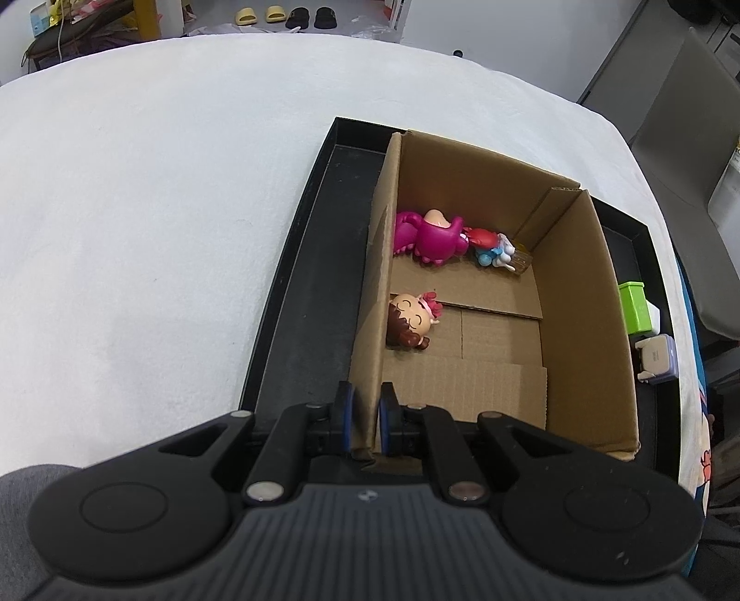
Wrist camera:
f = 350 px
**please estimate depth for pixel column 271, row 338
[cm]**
22.9 cm

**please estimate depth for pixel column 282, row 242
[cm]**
26.5 cm

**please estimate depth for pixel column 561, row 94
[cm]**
120.8 cm

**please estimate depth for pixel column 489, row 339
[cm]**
24.9 cm

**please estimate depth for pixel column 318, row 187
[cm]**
29.1 cm

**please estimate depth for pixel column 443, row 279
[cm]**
26.1 cm

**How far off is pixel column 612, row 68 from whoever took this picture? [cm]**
92.7 cm

